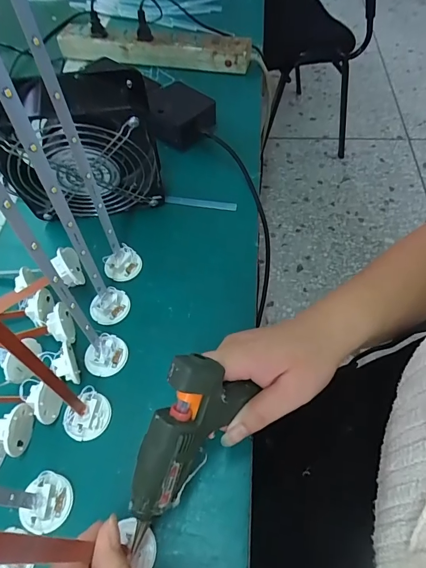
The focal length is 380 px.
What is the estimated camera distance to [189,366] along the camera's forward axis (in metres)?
0.24

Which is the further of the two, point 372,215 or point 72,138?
point 372,215

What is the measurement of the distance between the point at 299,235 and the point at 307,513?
3.327 ft

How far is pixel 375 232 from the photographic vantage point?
4.373ft

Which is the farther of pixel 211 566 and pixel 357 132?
pixel 357 132

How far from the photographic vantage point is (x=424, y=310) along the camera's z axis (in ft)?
1.04

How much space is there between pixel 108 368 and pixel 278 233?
1.10m

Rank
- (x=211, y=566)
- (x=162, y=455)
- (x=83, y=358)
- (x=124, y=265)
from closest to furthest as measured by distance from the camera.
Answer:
(x=162, y=455), (x=211, y=566), (x=83, y=358), (x=124, y=265)

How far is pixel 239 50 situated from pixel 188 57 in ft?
0.25

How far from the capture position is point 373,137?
1.57 metres

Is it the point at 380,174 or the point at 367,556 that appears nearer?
the point at 367,556

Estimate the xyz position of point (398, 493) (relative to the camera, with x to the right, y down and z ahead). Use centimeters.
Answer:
(10.6, 11.9, 21.9)

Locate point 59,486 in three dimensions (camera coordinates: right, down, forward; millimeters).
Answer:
(-117, 155, 292)

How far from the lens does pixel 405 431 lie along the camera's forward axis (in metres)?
0.23

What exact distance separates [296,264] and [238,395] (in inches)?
41.57

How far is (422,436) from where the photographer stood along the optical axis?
212 millimetres

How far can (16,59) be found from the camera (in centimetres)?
65.3

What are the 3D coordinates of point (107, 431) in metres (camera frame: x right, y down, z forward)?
(-0.088, 0.123, 0.319)

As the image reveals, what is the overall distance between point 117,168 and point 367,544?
18.96 inches

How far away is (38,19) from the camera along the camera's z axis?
722 millimetres

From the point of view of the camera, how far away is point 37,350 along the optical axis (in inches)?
13.52

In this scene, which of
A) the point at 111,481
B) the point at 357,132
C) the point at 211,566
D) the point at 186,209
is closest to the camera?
the point at 211,566

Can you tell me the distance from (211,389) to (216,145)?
1.079 feet
